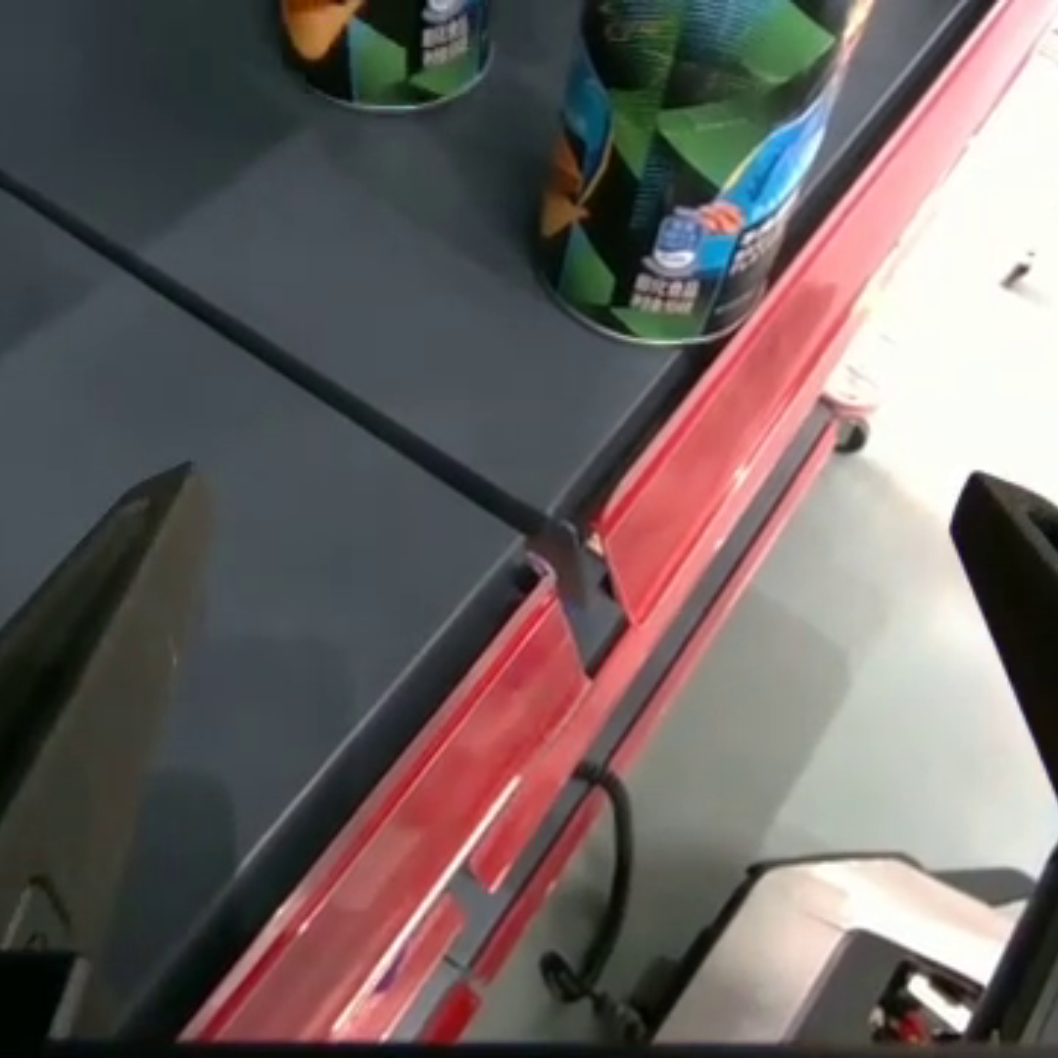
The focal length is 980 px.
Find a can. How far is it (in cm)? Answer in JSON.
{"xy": [703, 74], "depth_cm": 19.8}
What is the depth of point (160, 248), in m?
0.262
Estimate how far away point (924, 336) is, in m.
1.576
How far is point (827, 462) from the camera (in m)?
1.415
